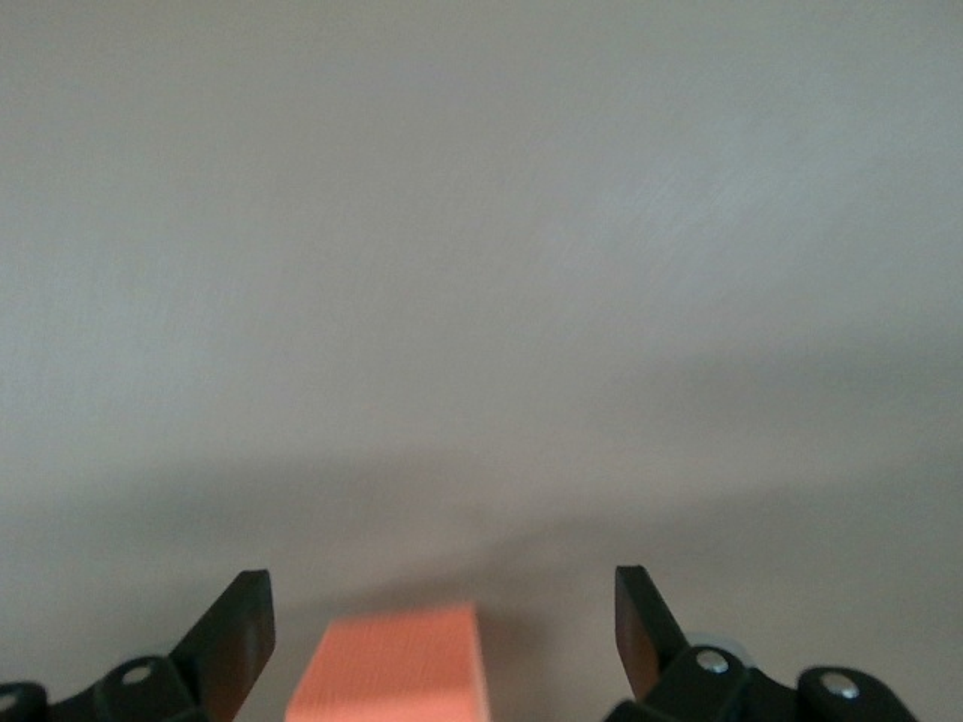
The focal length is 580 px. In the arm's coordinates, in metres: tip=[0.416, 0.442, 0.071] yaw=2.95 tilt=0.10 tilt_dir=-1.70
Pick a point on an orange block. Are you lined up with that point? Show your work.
Orange block: pixel (387, 662)
Where the gripper would land: (458, 505)
Error right in the image ≈ -0.023 m
Error up in the image ≈ -0.044 m
Image right, in the arm's axes = (cos(yaw), sin(yaw)) = (cos(2.95), sin(2.95)) = (-0.982, 0.190)
Image up, in the arm's axes = (-sin(yaw), cos(yaw)) = (-0.190, -0.982)
Move = error right · image right + error up · image up = -0.023 · (-0.982, 0.190) + (-0.044) · (-0.190, -0.982) = (0.031, 0.039) m
Target = tip + move = (0.416, 0.442) + (0.031, 0.039) = (0.447, 0.481) m
Distance to move = √(0.031² + 0.039²) = 0.050 m
Lined up (within 0.02 m)? 0.050 ≥ 0.02, so no
